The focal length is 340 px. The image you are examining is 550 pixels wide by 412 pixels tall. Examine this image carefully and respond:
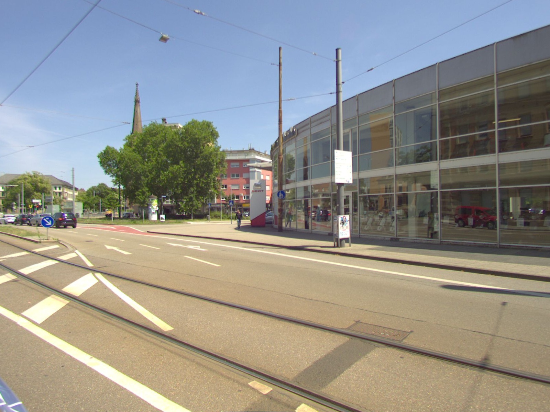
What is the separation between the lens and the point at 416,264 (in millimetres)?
9579

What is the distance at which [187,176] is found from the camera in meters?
62.5

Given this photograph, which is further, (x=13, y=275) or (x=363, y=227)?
(x=363, y=227)

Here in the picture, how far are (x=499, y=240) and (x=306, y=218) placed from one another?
12956mm

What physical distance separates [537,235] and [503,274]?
5515mm

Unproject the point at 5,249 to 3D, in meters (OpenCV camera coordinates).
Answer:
(-11.19, 1.76, 13.71)

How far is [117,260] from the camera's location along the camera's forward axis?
10.3 metres

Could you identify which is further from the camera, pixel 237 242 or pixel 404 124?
pixel 237 242

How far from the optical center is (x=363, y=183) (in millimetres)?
19114

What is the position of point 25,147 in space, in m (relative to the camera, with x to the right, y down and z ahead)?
(-16.12, -3.66, 21.36)

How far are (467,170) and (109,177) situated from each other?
74.8 m

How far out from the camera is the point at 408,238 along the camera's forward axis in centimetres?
1514

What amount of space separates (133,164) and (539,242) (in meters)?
65.5

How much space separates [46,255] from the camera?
459 inches

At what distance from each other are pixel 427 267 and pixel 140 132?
7183 centimetres

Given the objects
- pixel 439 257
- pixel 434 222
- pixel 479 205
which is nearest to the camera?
pixel 439 257

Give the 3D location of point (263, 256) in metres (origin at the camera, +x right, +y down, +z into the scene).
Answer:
(-0.39, 1.62, 11.23)

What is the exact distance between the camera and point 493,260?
932 centimetres

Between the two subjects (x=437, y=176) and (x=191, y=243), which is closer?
(x=437, y=176)

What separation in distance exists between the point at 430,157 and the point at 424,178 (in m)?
2.09

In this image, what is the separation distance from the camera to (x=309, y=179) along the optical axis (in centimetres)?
2542

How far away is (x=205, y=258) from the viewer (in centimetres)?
1085

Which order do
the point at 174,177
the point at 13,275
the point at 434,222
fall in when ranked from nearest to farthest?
the point at 13,275
the point at 434,222
the point at 174,177
